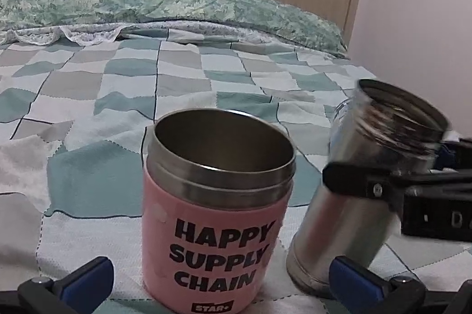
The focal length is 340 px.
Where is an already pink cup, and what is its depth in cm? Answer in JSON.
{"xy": [204, 218], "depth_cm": 15.5}
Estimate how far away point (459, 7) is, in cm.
133.6
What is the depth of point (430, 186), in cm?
11.9
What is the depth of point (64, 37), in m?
0.81
